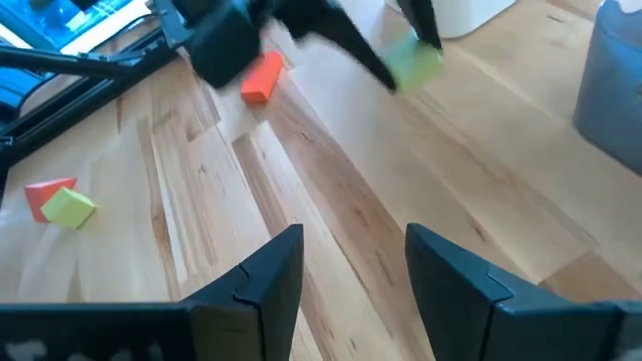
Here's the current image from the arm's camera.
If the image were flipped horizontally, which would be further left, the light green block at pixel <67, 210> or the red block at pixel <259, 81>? The red block.
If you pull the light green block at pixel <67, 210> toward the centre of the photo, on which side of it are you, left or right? Right.
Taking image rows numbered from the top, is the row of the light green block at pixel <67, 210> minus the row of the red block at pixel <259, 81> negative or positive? Positive.
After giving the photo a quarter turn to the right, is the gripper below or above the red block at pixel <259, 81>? Below.
